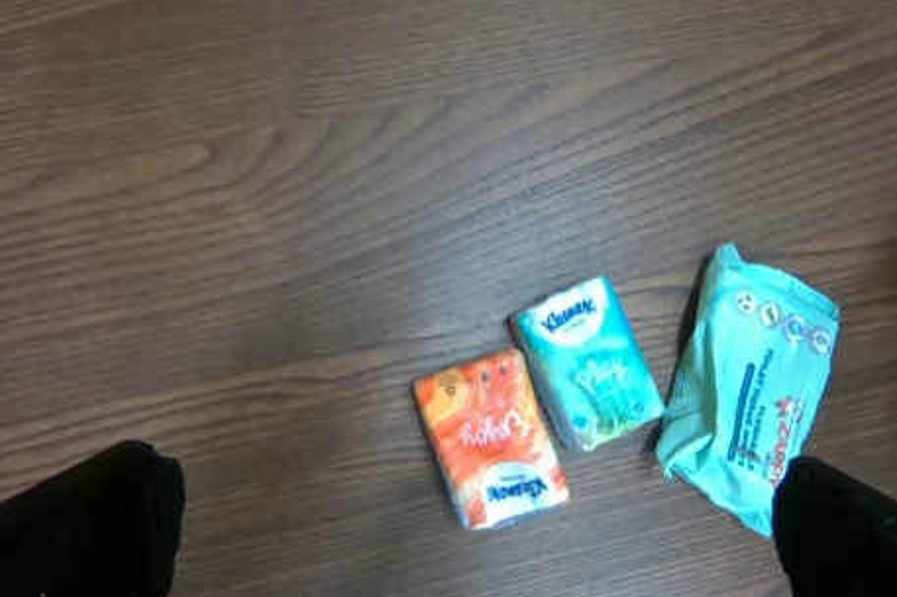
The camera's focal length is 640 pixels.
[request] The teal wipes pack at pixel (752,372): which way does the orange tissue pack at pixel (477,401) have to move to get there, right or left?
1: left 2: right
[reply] 2
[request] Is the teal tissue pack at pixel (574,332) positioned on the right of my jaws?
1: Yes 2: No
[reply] 1
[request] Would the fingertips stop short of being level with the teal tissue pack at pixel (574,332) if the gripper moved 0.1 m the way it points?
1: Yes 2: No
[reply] 1
